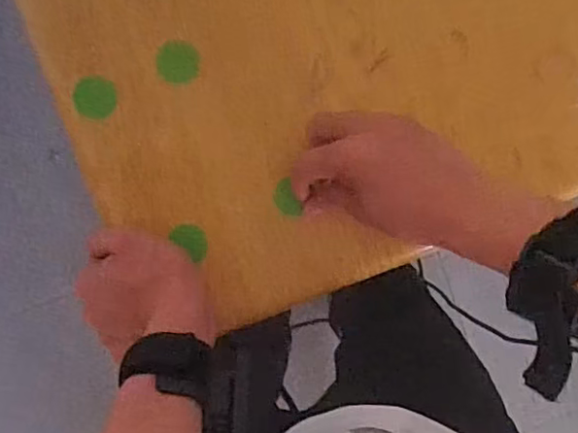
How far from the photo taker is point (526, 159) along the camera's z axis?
0.448 metres

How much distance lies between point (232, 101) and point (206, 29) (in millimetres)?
53

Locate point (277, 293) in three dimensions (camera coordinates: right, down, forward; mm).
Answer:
(-9, 56, 433)

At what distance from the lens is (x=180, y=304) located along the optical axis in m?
0.363

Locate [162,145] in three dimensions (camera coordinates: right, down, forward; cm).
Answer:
(-8.8, -5.0, 41.1)

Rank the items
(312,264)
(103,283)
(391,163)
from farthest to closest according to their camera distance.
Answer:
(312,264) > (103,283) > (391,163)

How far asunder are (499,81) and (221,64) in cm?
20.6

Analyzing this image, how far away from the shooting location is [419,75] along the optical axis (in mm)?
436

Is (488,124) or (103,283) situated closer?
(103,283)

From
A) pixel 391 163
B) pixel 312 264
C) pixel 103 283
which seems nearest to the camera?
pixel 391 163

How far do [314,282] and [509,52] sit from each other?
222 millimetres

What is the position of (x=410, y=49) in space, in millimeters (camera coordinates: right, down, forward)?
(87, -121, 434)

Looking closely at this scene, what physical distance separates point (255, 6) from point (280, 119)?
0.081 m

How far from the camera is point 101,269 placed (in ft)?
1.299

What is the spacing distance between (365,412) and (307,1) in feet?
0.971

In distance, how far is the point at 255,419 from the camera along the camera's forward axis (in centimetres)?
56.9

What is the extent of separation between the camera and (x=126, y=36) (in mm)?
403

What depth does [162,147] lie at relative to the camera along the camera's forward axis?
411 millimetres

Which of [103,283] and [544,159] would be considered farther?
[544,159]

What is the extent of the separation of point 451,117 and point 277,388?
0.309 metres

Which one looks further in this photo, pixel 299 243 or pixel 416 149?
pixel 299 243

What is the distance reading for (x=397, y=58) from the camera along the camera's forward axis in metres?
0.433

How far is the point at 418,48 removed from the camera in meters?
0.435
